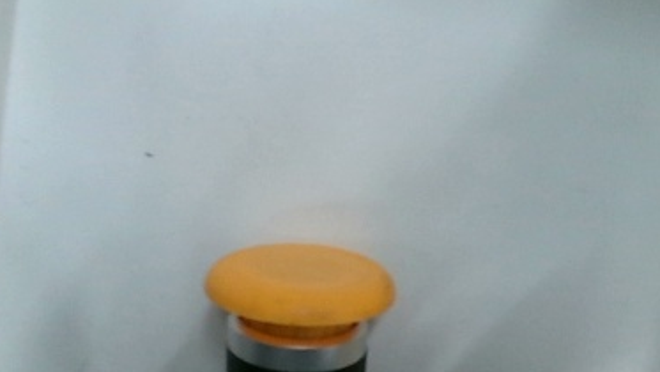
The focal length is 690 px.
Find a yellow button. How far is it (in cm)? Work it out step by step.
Pixel: (285, 286)
Endpoints: (207, 290), (393, 290)
Size in pixels = 393 - 207 = 186 px
Physical size ≈ 4.0 cm
Distance = focal length × physical size / size in pixels = 690 × 4.0 / 186 = 14.8 cm
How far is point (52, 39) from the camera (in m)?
0.157
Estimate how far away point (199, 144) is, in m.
0.160
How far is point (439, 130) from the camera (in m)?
0.158
